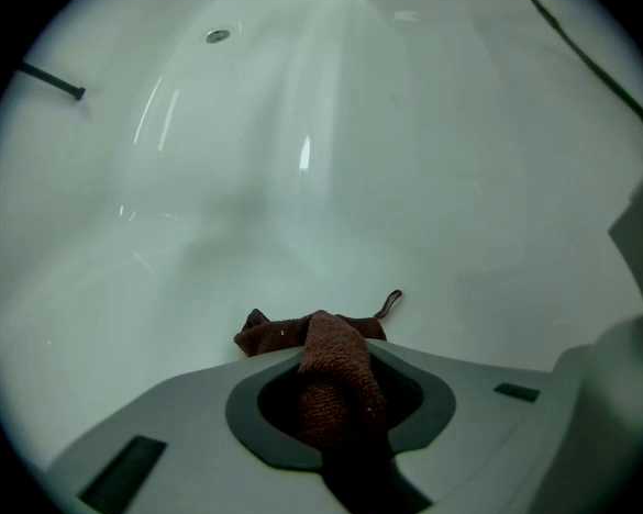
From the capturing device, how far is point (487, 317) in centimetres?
16.8

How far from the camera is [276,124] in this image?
20.2 cm

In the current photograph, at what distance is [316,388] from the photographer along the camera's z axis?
6.4cm

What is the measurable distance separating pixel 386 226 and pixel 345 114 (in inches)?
7.16

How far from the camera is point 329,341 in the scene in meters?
0.086

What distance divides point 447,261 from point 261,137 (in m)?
0.310

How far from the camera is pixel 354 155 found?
21.7 centimetres

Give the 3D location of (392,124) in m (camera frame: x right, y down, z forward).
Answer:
(0.105, -0.207, 0.207)

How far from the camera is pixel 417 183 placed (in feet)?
0.685

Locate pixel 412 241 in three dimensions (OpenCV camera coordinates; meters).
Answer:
(0.122, -0.022, 0.204)

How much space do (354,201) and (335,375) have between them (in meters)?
0.203

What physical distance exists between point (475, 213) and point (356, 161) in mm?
190

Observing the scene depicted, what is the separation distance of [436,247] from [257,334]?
9.23 inches

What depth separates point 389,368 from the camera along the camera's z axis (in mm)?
68

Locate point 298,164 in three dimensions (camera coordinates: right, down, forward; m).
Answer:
(-0.033, -0.128, 0.214)

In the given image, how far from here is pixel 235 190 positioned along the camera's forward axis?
0.197 m

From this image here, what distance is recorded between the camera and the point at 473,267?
7.30 inches

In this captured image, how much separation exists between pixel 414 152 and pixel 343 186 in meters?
0.125
